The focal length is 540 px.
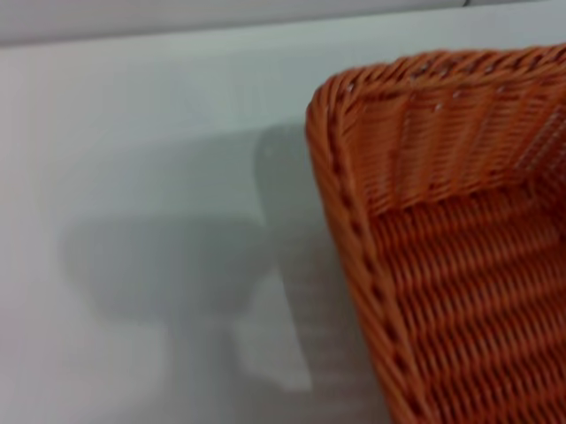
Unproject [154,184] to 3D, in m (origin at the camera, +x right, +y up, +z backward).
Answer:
(-0.076, 0.019, -0.334)

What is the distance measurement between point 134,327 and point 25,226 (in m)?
0.09

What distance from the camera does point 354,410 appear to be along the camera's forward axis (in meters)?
0.29

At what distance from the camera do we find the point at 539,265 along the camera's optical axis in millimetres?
338

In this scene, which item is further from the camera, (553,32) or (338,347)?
(553,32)

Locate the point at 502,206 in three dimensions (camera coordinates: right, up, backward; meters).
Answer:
(0.146, 0.005, -0.353)

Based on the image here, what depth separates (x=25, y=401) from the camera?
0.27 m

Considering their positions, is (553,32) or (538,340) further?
(553,32)

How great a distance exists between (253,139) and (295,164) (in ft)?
0.11

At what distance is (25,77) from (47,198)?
0.294ft

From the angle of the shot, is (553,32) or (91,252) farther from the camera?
(553,32)

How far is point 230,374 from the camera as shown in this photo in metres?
0.29

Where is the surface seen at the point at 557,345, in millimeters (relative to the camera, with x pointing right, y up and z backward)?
(163, -77, -316)

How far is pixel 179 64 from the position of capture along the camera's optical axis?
14.77 inches

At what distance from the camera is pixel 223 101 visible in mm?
370

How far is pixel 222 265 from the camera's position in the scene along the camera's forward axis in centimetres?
31.8

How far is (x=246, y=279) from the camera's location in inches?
12.45

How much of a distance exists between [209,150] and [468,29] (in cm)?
23.9

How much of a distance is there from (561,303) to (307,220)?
0.528 feet

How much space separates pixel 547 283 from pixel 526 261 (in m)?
0.02

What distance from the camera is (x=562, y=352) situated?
31.4 centimetres
